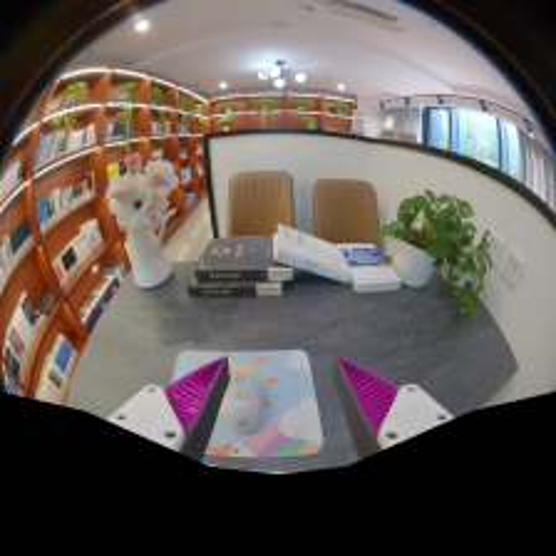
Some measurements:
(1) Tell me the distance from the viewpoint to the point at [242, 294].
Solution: ~52.2 centimeters
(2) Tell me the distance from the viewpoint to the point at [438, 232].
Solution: ~37.8 centimeters
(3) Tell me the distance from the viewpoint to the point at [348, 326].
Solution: ~44.5 centimeters
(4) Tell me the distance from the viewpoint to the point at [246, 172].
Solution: ~126.0 centimeters
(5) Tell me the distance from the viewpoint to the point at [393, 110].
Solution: ~288.7 centimeters
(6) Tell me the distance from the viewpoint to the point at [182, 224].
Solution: ~317.7 centimeters
